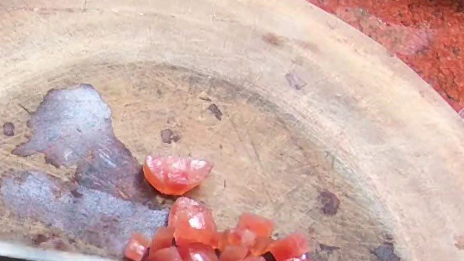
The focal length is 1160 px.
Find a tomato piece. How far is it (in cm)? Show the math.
Position in the image: (175, 174)
Edges: (144, 174), (209, 174)
Size in pixels = 209 − 144 = 65 px
Actual size ≈ 2.1 cm
Distance from the camera = focal length × actual size / size in pixels = 1160 × 2.1 / 65 = 37.5 cm
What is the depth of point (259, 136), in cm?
38.7
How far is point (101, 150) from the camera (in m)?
0.37
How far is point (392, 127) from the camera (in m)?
0.39
